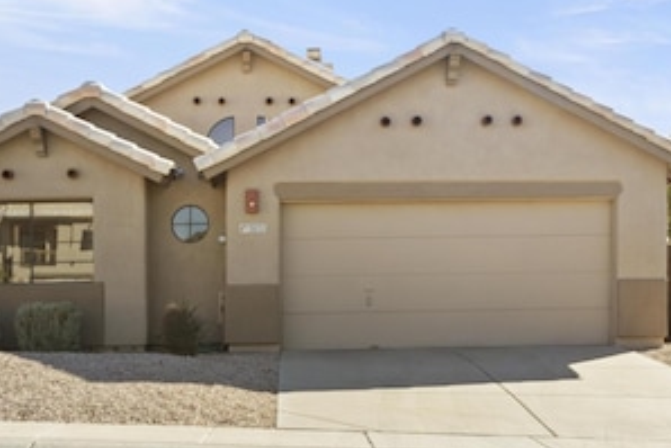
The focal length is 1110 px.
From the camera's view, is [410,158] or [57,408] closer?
[57,408]

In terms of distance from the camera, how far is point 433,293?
17808 mm

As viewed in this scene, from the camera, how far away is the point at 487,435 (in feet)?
37.0

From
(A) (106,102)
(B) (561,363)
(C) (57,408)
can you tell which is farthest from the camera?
(A) (106,102)

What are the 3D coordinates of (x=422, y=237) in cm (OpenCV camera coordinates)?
(141, 22, 1793)

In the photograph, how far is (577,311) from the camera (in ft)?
58.9

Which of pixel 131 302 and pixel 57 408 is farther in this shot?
pixel 131 302

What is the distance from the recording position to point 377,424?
11618mm

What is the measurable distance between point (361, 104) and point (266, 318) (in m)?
3.79

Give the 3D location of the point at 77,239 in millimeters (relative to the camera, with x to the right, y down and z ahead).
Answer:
(-4323, 267, 18574)

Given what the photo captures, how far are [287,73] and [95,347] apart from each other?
10220 millimetres

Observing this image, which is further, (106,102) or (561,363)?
(106,102)

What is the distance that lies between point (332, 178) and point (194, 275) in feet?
9.72

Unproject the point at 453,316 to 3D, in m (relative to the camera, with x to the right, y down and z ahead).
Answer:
(1.91, 1.49, 17.81)

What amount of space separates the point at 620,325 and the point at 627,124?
3.23 metres

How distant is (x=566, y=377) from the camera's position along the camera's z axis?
14932 mm

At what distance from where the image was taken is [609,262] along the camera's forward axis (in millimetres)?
18009

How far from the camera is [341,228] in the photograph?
1793cm

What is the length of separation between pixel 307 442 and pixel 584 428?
323 cm

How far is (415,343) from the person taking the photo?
17.8m

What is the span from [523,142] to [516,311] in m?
2.75

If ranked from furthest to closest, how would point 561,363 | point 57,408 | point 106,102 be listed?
1. point 106,102
2. point 561,363
3. point 57,408

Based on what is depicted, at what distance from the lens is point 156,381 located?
13188 millimetres
